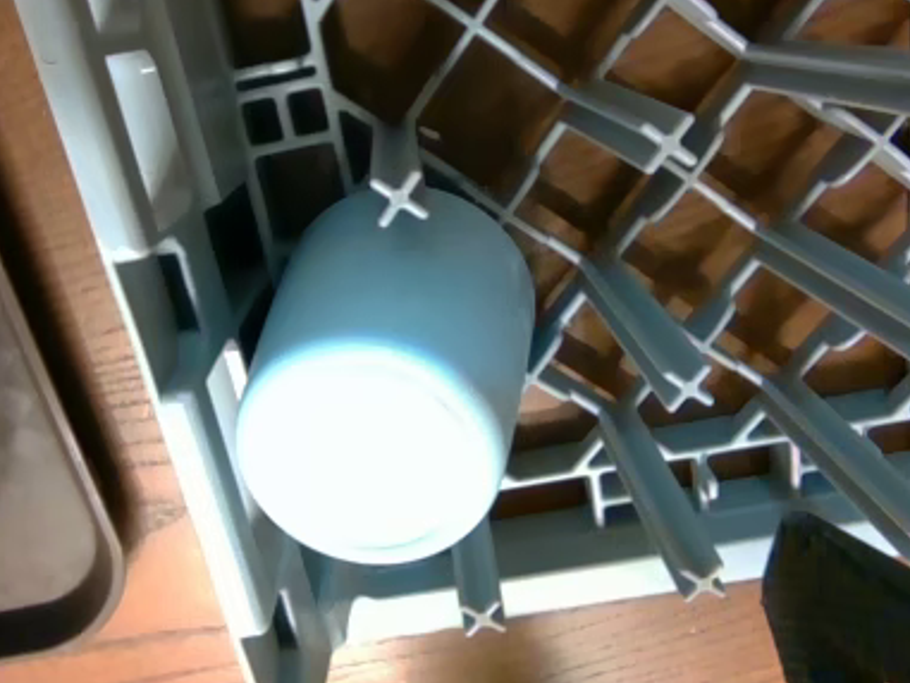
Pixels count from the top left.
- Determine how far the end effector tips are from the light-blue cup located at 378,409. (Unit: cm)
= 5.9
